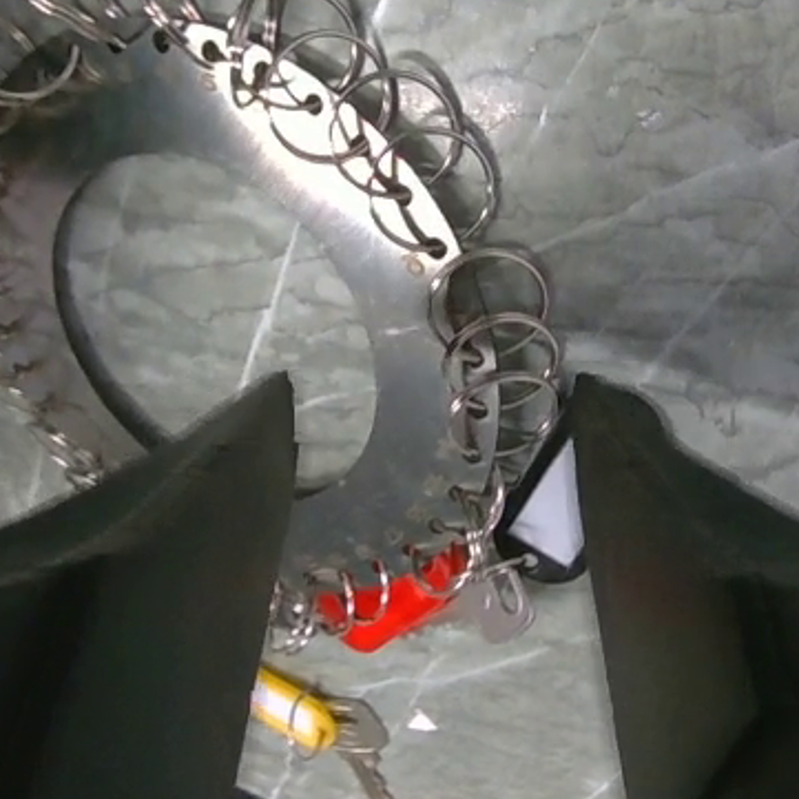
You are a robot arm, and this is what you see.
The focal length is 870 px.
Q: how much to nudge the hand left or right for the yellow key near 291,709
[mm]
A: Left: 43 mm
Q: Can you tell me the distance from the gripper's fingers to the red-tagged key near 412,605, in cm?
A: 8.1 cm
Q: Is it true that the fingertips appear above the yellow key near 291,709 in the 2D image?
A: Yes
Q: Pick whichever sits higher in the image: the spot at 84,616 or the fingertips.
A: The fingertips
